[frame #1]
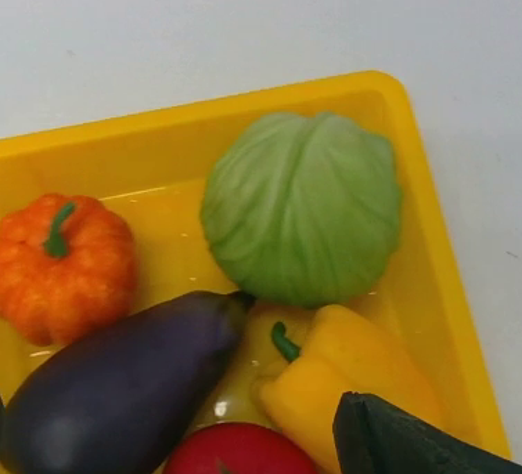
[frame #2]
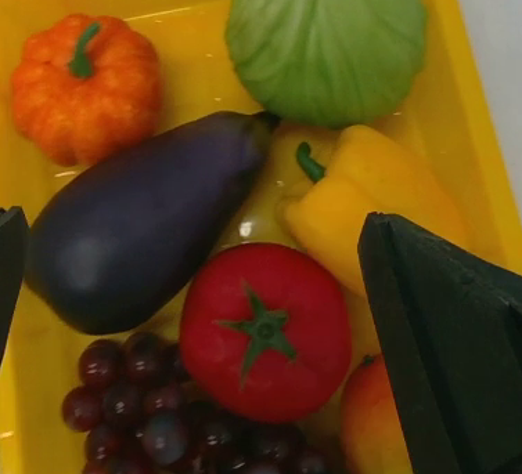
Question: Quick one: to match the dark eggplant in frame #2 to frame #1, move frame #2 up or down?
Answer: down

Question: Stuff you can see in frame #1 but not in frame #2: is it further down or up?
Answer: up

